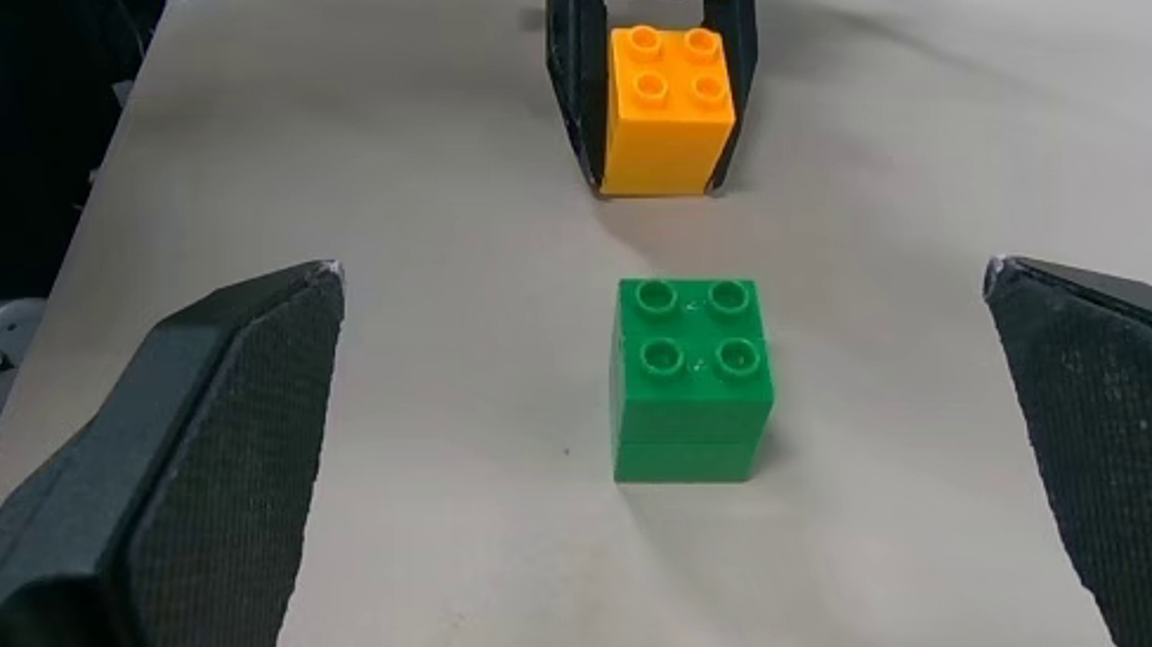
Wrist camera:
The small yellow-orange studded plastic cube at (671, 116) length? No need to be exact. Reply in plain English.
In real life, the small yellow-orange studded plastic cube at (671, 116) is about 45 millimetres long.
Jaw opening for the green cube at (692, 381)? No need to be exact. Reply in plain English.
In reality, the green cube at (692, 381) is 31 millimetres wide.
Find the distance between the green cube at (692, 381) and the small yellow-orange studded plastic cube at (671, 116). No need to be exact. Reply in plain English.
Straight-line distance, the green cube at (692, 381) to the small yellow-orange studded plastic cube at (671, 116): 79 millimetres.
How wide must the gripper open to fit around the small yellow-orange studded plastic cube at (671, 116)? No need to be exact. Reply in plain English.
The breadth of the small yellow-orange studded plastic cube at (671, 116) is about 32 millimetres.
In this image, which is closer: the green cube at (692, 381) or the small yellow-orange studded plastic cube at (671, 116)? Reply in plain English.
Depth-wise, of the green cube at (692, 381) and the small yellow-orange studded plastic cube at (671, 116), the nearer is the green cube.
